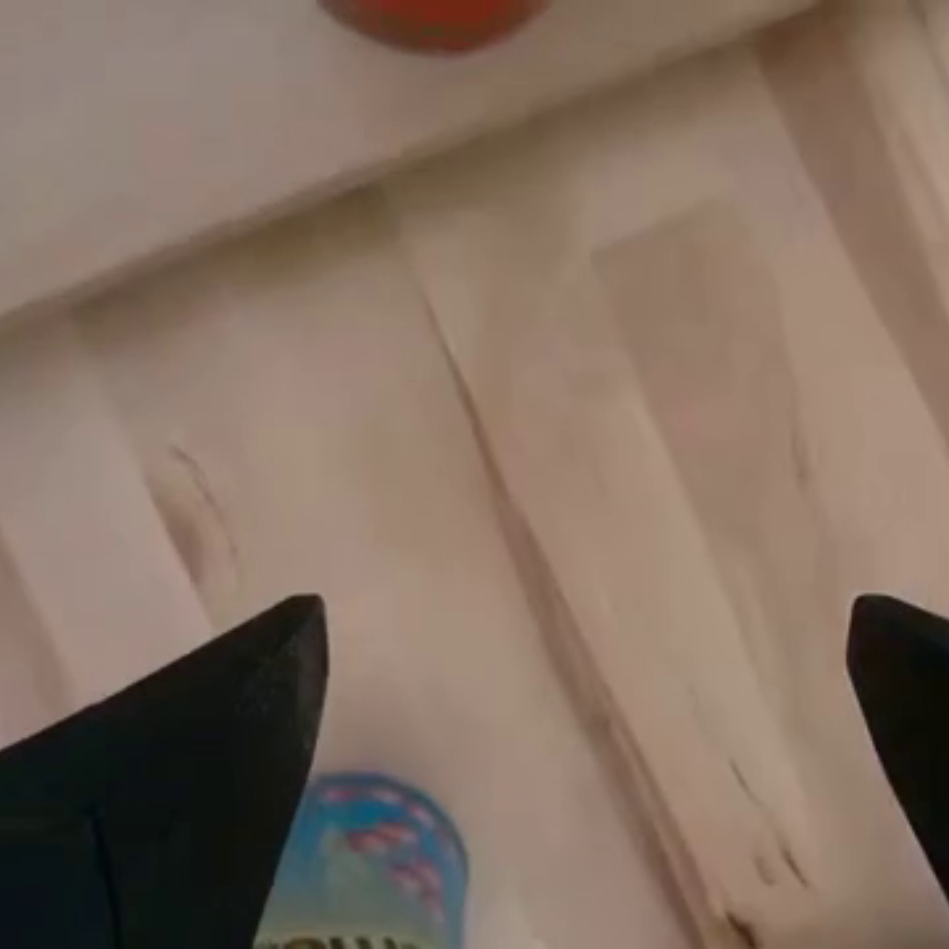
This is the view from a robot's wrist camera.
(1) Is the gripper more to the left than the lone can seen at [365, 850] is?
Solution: No.
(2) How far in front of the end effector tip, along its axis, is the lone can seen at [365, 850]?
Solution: 5.0 cm.
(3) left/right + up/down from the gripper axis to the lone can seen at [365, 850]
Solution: 4.5 cm to the left / 8.6 cm down.
